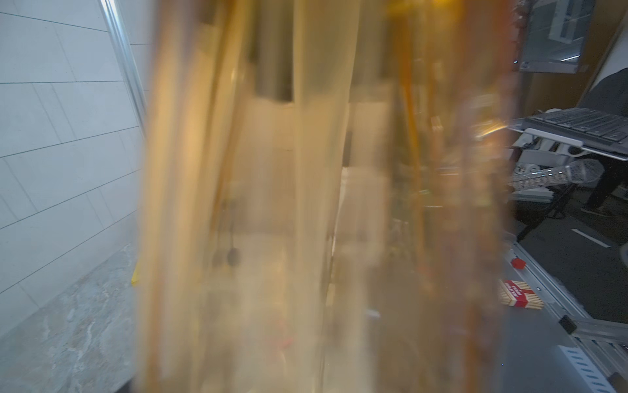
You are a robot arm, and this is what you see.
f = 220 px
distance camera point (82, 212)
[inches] roughly 24.4 inches
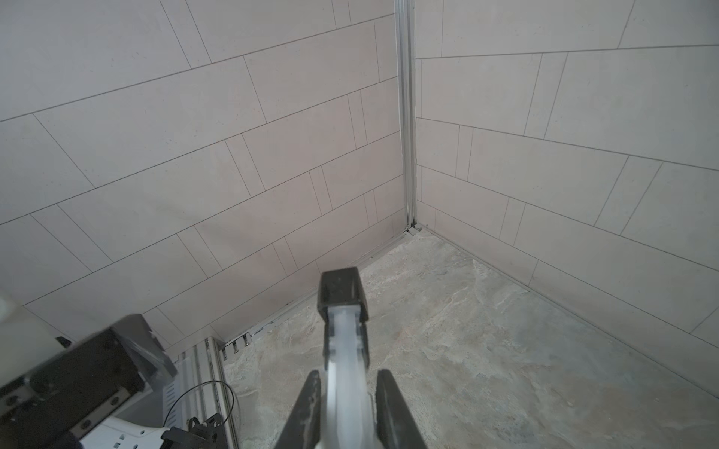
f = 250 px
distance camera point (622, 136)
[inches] roughly 14.9 inches
